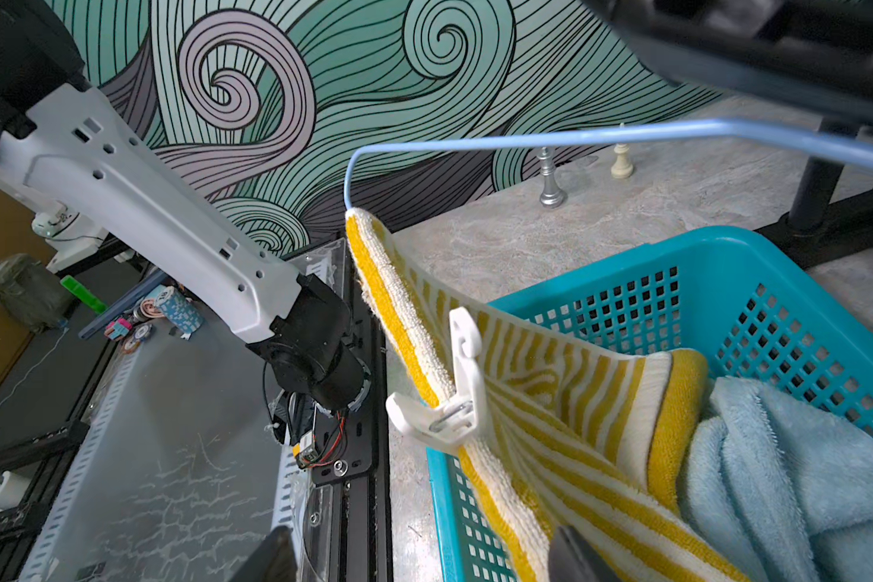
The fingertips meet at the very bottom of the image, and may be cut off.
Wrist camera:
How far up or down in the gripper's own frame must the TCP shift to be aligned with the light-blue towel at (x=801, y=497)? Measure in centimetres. For the arm to point straight at the light-blue towel at (x=801, y=497), its up/down shift in the gripper's frame is 7.4 centimeters down.
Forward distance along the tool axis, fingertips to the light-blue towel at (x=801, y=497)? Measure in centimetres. 8.0 centimeters in the pointing direction.
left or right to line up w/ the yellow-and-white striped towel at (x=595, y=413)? right
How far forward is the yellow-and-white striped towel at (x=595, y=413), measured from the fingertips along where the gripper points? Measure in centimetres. The yellow-and-white striped towel at (x=595, y=413) is 16.4 centimeters ahead.
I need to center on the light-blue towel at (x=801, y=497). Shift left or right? Right.
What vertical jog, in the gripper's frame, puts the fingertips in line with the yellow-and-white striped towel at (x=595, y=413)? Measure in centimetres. The up/down move of the end effector in its own frame that lines it up with the yellow-and-white striped towel at (x=595, y=413) is 9.1 centimeters down.
